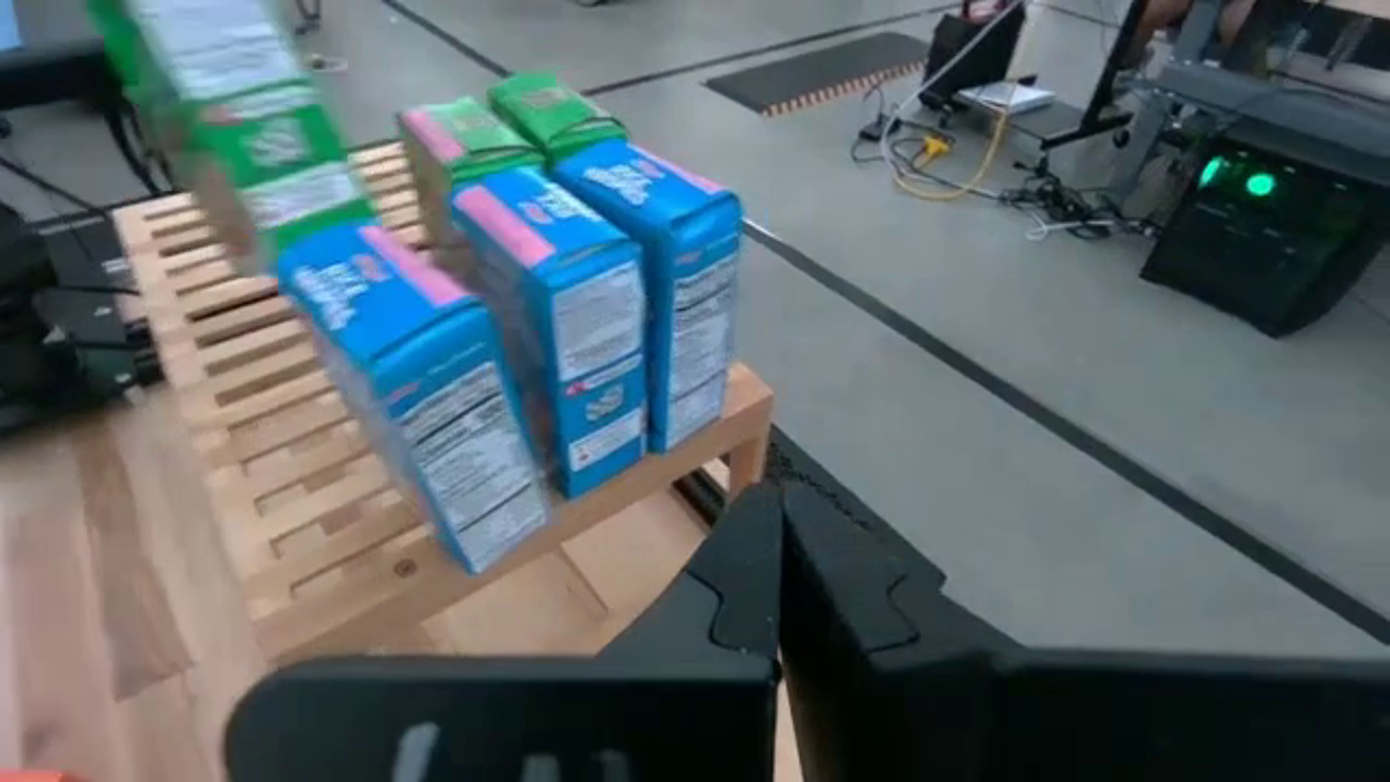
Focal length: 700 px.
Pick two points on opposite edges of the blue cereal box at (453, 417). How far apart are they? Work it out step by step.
Physical span ≈ 13.8 cm
Edges: (339, 227), (524, 536)
Span in the image = √((524 - 339)² + (536 - 227)²) = 360 px
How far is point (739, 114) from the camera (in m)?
3.23
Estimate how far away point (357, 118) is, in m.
3.02
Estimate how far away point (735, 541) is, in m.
0.08
